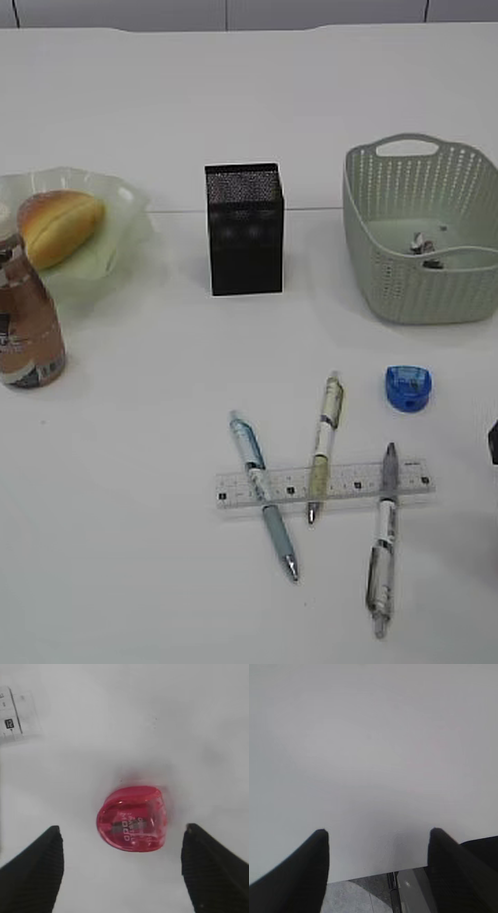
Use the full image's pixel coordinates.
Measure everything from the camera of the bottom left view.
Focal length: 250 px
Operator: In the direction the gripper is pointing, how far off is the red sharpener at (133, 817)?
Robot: 2.4cm.
